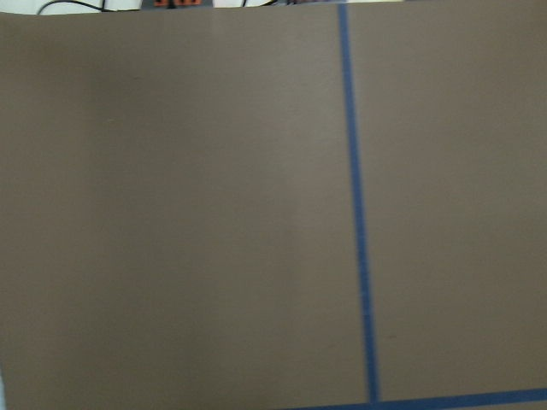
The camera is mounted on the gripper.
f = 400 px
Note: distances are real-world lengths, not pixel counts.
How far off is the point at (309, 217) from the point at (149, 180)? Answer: 155 mm
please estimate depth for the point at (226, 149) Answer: 384 mm
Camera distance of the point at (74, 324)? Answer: 341 mm
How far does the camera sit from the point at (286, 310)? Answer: 348 mm
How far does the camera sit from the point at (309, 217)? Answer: 370 mm
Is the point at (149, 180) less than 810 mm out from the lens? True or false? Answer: true
